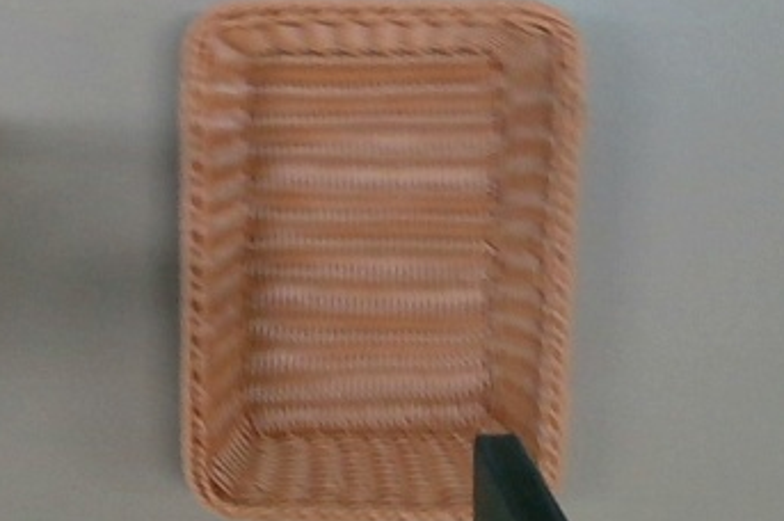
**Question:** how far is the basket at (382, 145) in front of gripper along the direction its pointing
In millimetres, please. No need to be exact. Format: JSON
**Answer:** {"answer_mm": 438}

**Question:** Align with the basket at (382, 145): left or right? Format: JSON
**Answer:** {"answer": "right"}

